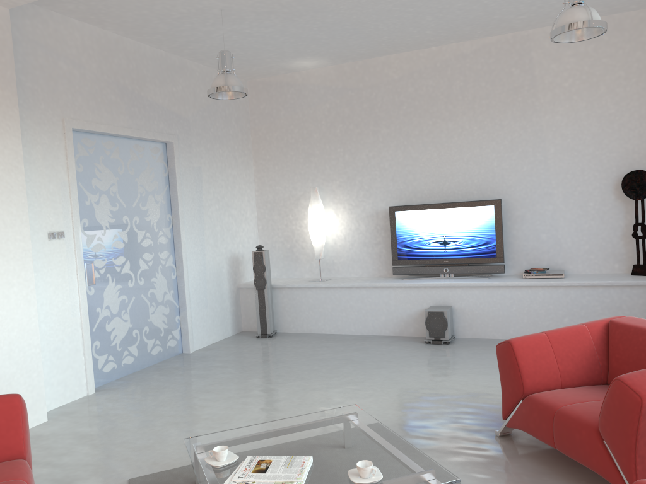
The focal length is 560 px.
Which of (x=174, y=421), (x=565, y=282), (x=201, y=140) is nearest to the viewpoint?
(x=174, y=421)

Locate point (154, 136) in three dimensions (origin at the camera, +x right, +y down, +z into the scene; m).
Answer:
(-1.85, -1.16, 6.14)

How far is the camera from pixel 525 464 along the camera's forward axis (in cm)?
327

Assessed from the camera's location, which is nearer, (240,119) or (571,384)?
(571,384)

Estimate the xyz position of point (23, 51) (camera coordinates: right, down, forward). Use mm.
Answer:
(-2526, -1607, 4711)

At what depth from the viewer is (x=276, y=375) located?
543cm

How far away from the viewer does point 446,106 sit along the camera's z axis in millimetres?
6914

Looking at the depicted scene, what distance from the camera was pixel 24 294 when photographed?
4.42m

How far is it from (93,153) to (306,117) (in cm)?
311

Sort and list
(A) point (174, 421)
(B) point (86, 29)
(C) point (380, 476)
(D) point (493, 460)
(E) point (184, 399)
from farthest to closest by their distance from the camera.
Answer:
(B) point (86, 29), (E) point (184, 399), (A) point (174, 421), (D) point (493, 460), (C) point (380, 476)

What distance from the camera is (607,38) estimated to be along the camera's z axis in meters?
6.16

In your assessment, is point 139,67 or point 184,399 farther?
point 139,67

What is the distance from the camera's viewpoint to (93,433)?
421 cm

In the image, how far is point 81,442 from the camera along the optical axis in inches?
159

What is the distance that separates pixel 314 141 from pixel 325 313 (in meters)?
2.36

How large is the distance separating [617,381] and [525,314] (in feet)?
11.8

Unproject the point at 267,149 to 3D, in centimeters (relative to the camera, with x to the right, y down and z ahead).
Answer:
(-79, -132, 796)

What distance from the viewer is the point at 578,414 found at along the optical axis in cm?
296

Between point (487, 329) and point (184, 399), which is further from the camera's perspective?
point (487, 329)

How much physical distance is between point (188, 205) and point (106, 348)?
1.96m

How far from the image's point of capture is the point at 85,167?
17.7ft

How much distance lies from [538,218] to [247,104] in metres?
4.24

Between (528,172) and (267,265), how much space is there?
11.0 feet
